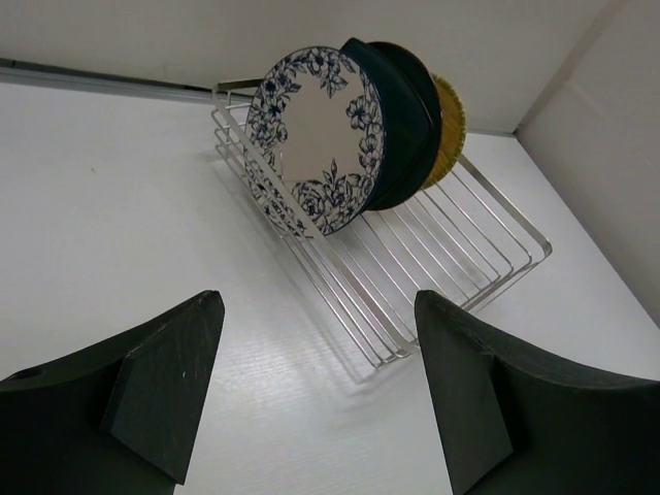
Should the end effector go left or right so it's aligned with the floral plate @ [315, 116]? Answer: left
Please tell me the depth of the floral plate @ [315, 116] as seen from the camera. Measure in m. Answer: 0.462 metres
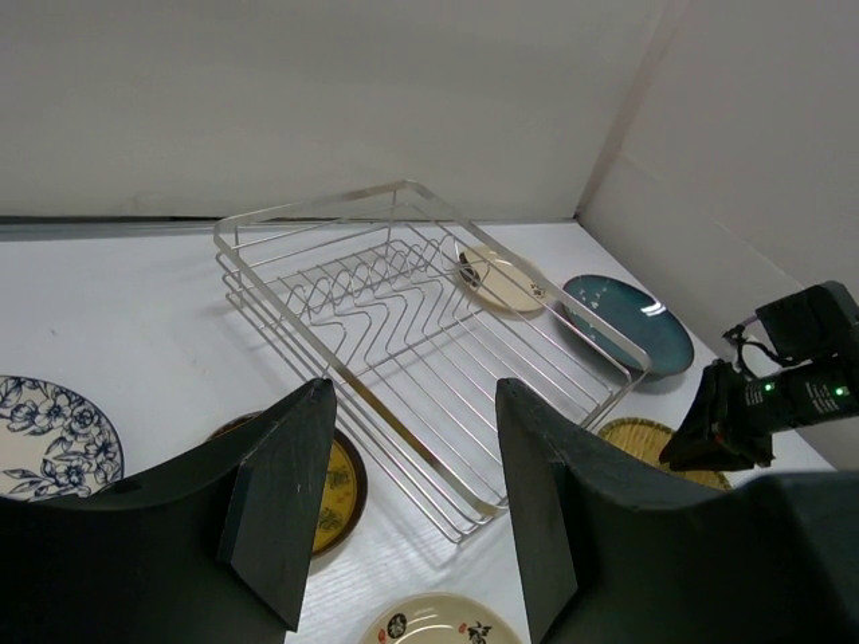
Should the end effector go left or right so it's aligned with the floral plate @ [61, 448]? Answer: left
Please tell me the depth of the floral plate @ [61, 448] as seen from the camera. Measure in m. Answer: 0.417 metres
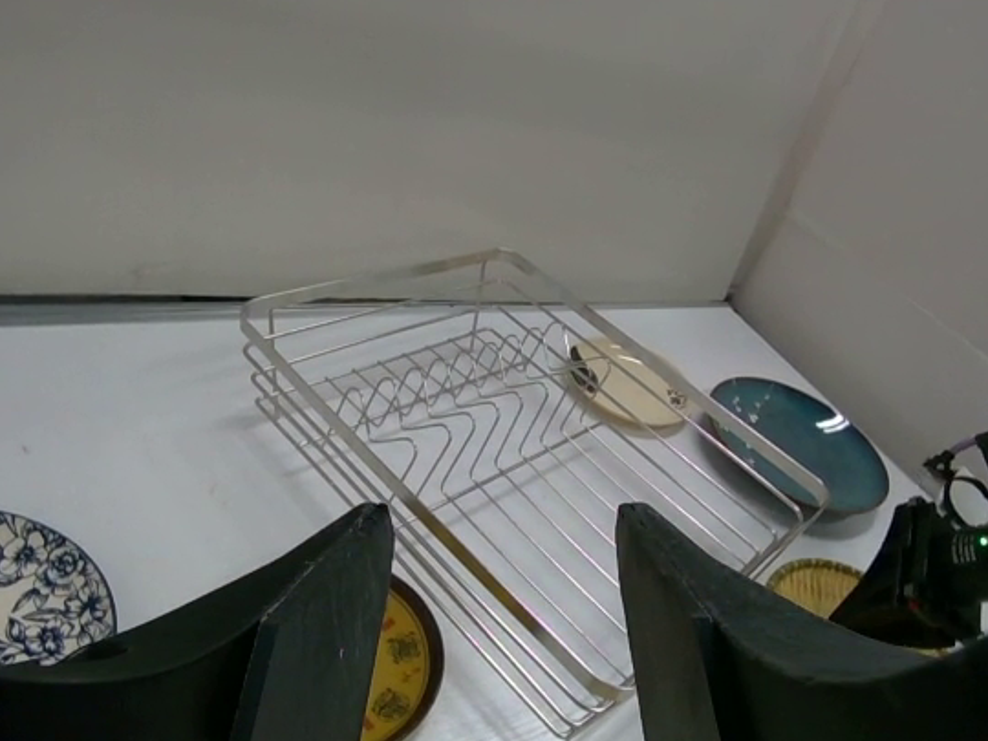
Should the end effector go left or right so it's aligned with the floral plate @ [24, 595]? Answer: left
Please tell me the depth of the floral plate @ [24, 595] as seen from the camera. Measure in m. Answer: 0.426 metres
